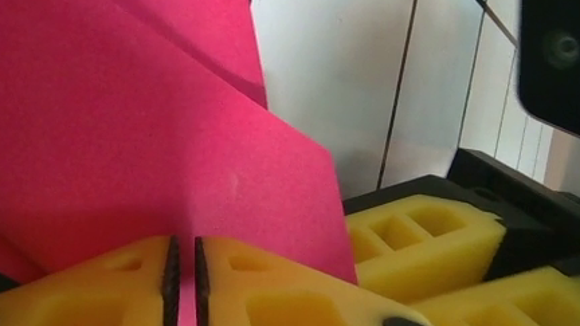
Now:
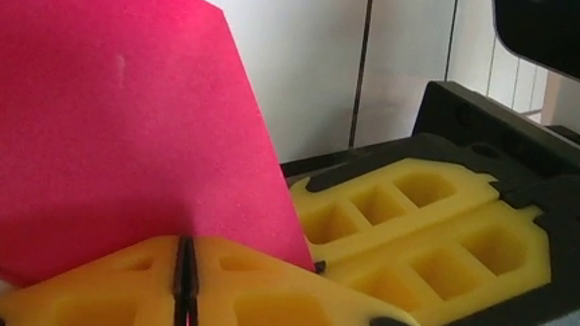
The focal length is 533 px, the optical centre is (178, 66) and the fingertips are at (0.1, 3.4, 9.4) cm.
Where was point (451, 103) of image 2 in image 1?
[482, 171]
